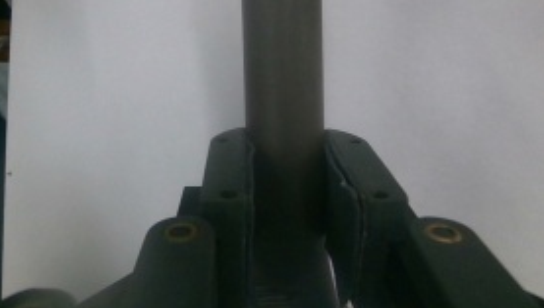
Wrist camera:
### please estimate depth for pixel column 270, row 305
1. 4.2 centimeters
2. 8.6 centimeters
2.

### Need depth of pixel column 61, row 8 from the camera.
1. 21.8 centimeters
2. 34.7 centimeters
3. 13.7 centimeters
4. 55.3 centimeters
1.

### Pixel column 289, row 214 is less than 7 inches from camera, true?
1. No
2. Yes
2.

